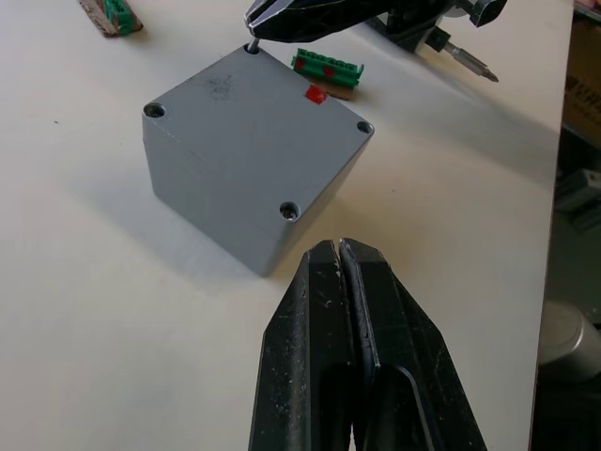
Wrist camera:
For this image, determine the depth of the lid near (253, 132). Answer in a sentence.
The estimated depth of the lid near (253, 132) from the camera is 153 millimeters.
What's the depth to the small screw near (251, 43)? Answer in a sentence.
From the viewpoint of this photo, the small screw near (251, 43) is 177 millimeters away.
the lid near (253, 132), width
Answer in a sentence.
To grasp the lid near (253, 132), the gripper must open about 74 millimeters.
